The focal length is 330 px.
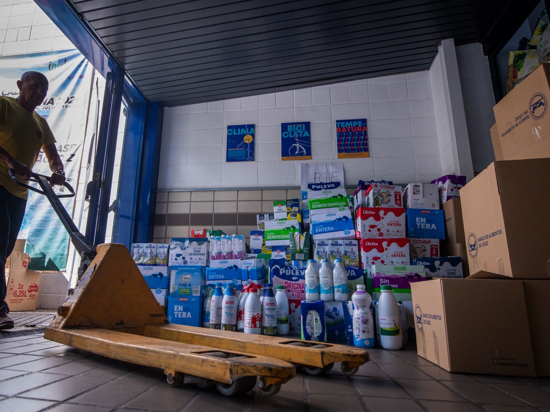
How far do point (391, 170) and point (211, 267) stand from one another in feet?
7.20

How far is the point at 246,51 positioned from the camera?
345cm

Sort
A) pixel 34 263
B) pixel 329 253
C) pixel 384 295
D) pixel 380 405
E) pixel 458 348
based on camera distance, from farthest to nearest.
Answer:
pixel 34 263
pixel 329 253
pixel 384 295
pixel 458 348
pixel 380 405

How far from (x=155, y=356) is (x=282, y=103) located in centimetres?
349

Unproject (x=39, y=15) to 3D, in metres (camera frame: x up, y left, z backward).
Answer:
(2.68, 3.31, -4.51)

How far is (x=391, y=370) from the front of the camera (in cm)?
141

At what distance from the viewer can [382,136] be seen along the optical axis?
3.77 meters

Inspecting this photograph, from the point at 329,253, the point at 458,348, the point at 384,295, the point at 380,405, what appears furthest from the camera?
the point at 329,253

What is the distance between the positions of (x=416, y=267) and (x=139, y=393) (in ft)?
6.58

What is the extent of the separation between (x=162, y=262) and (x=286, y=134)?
1998 millimetres

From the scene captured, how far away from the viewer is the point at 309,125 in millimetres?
3890

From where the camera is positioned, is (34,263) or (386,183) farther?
(34,263)

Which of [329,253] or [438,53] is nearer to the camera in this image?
[329,253]

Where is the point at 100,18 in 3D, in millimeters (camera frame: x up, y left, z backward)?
(1704, 1589, -2949)

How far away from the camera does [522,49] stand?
10.3 ft

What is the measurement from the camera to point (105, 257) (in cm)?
157

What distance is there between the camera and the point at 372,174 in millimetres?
3685

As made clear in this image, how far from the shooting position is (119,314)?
5.01 feet

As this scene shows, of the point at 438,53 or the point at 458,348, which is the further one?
the point at 438,53

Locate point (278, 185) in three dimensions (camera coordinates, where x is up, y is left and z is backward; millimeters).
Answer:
(231, -30, -3755)

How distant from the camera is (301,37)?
332cm

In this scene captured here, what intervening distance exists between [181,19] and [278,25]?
2.96 feet

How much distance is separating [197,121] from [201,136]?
8.6 inches
